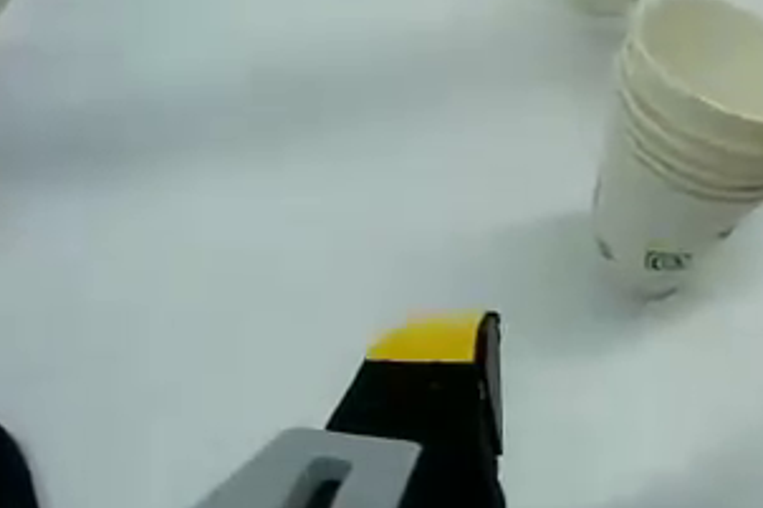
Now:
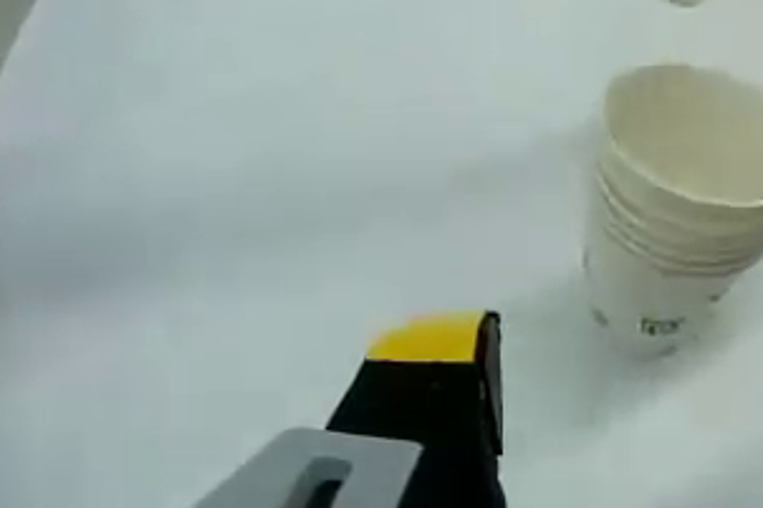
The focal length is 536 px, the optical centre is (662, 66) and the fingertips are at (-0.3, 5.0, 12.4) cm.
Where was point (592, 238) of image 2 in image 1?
[606, 168]
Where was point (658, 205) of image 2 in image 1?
[685, 117]
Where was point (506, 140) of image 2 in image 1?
[525, 74]
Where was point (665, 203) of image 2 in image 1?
[693, 115]
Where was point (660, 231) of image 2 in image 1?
[682, 145]
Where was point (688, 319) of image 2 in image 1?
[694, 257]
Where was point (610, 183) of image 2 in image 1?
[637, 97]
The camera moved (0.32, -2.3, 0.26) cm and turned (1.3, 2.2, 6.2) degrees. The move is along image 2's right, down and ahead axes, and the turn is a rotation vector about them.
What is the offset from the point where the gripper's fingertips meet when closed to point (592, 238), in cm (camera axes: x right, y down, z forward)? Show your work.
Match in image 1: (606, 168)
Lens distortion: too large to triangulate
Depth ≈ 19.3 cm
Right of the camera ≈ -2.6 cm
Down from the camera ≈ 6.5 cm
From the fingertips = (right, down, depth) - fingertips = (-2.6, 6.5, 19.3) - (-0.3, 5.0, 12.4) = (-2.3, 1.5, 6.9) cm
Would the fingertips close on that exact spot? no
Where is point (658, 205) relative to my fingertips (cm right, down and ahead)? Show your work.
Match in image 1: (685, 117)
Lens distortion: small
Corrected for the turn = (685, 117) rotated by (-1.3, -2.2, -6.2) degrees = (671, 128)
Disparity in y = 128 - 205 = -77 px
Pixels from centre = 128 - 66 = 62 px
Depth = (focal length * move down - pixels from centre * move ahead) / disparity = (536 * (-2.3) - 62 * 0.26) / (-77) = (-1232.8 - 16.12) / (-77) = -1248.92 / (-77) = 16.2 cm
Right of the camera = (x - centre x) * depth / focal length = (658 - 662) * 16.2 / 536 = -0.1 cm
Down from the camera = (y - centre y) * depth / focal length = (205 - 66) * 16.2 / 536 = 4.2 cm
From the fingertips = (right, down, depth) - fingertips = (-0.1, 4.2, 16.2) - (-0.3, 5.0, 12.4) = (0.2, -0.8, 3.8) cm
Would the fingertips close on that exact spot? no
